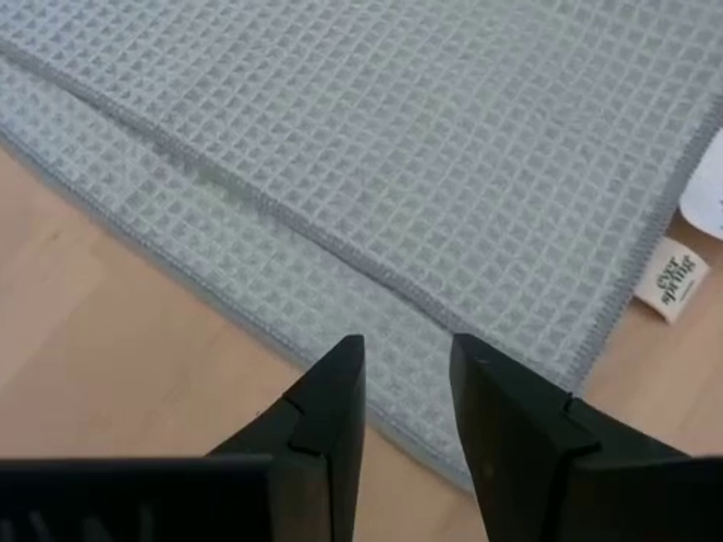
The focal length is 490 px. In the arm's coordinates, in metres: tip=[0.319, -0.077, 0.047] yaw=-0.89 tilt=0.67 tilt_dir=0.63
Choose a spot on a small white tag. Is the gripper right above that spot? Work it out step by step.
Small white tag: pixel (677, 270)
Going straight down, the gripper lands at: (383, 385)
Offset right in the image ≈ 0.105 m
Offset up in the image ≈ 0.040 m
Image right, in the arm's axes = (cos(yaw), sin(yaw)) = (cos(-0.89), sin(-0.89)) = (0.629, -0.777)
Image up, in the arm's axes = (-sin(yaw), cos(yaw)) = (0.777, 0.629)
Move = offset right · image right + offset up · image up = 0.105 · (0.629, -0.777) + 0.040 · (0.777, 0.629) = (0.097, -0.056) m
Target = tip + move = (0.319, -0.077) + (0.097, -0.056) = (0.416, -0.133) m
Distance to move = √(0.097² + (-0.056)²) = 0.112 m
Lined up (within 0.02 m)? 0.112 ≥ 0.02, so no
